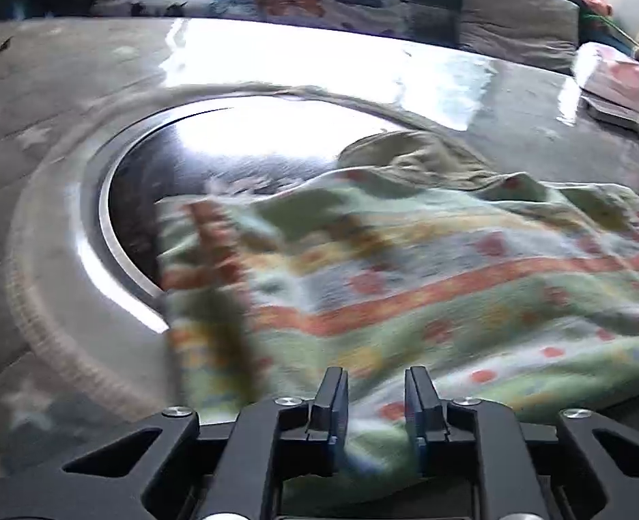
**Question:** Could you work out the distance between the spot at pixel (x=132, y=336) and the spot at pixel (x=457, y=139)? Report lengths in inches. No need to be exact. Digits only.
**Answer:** 12

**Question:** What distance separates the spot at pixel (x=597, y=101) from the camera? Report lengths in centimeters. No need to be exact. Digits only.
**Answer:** 56

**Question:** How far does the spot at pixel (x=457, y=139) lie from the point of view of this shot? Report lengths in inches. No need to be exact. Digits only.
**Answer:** 15

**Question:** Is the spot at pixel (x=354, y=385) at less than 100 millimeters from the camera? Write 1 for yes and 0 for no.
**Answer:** 0

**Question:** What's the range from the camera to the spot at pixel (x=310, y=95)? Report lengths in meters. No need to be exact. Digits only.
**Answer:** 0.40

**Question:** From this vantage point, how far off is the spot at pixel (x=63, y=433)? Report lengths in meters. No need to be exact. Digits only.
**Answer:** 0.15

